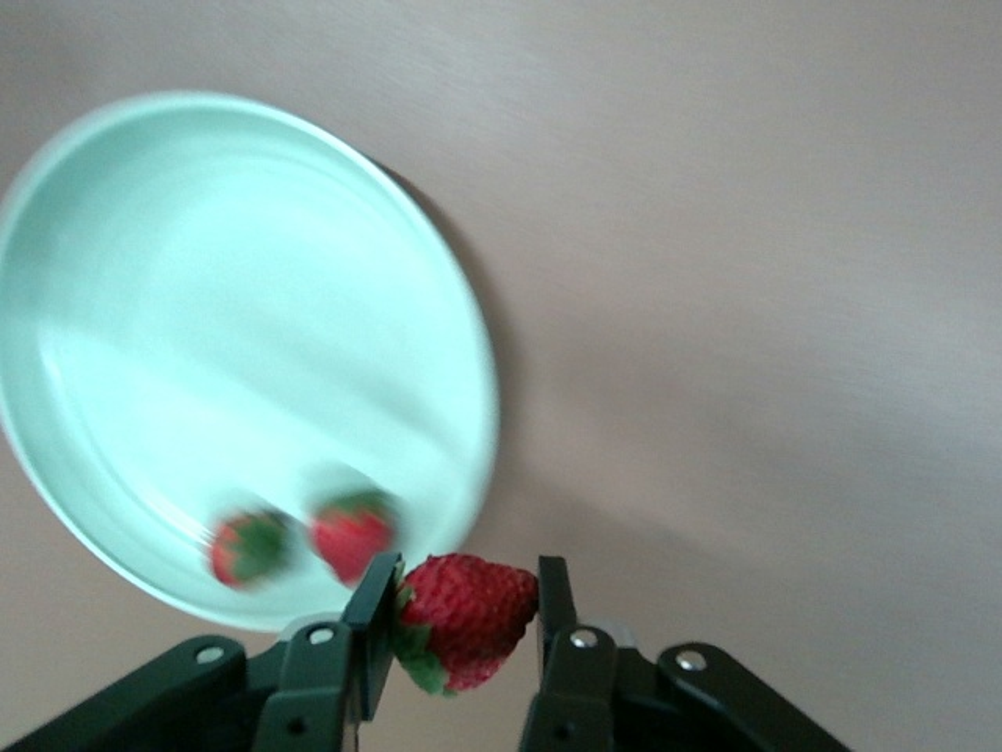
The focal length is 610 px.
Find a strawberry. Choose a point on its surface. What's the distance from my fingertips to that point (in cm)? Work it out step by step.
Where the fingertips would meet: pixel (467, 612), depth: about 16.4 cm
Strawberry: pixel (464, 614), depth: about 13.3 cm
Ahead = object depth - fingertip depth = 13.3 - 16.4 = -3.1 cm
Right of the fingertips: about 0.1 cm
Down from the fingertips: about -1.1 cm
Straight-line distance = sqrt(ahead^2 + right^2 + down^2) = sqrt((-3.1)^2 + 0.1^2 + (-1.1)^2) = 3.3 cm
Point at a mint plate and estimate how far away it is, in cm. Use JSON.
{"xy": [141, 235], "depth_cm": 23.3}
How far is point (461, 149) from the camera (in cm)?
21.1
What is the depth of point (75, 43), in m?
0.23
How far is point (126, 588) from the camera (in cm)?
28.4
